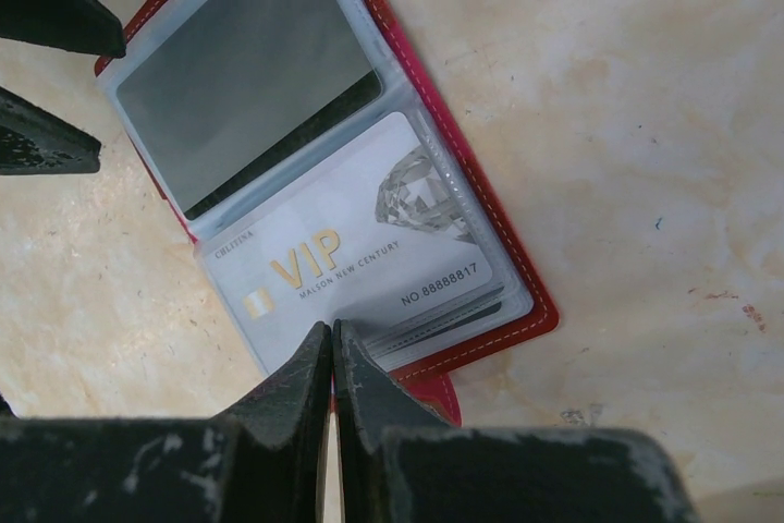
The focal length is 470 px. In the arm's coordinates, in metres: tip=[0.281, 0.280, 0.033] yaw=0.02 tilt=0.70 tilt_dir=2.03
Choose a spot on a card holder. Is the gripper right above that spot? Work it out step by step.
Card holder: pixel (436, 213)
Where the gripper would land: (352, 309)
Error right in the image ~ 0.031 m
Error up in the image ~ 0.038 m
Image right, in the arm's axes = (cos(yaw), sin(yaw)) = (cos(0.02), sin(0.02)) = (1.000, 0.020)
Image up, in the arm's axes = (-sin(yaw), cos(yaw)) = (-0.020, 1.000)
Move = error right * image right + error up * image up = 0.031 * (1.000, 0.020) + 0.038 * (-0.020, 1.000) = (0.030, 0.039) m
Goal = tip + move = (0.281, 0.280) + (0.030, 0.039) = (0.311, 0.319) m
Length of the move = sqrt(0.030**2 + 0.039**2) = 0.049 m
Lined up (within 0.02 m)? 0.049 >= 0.02, so no
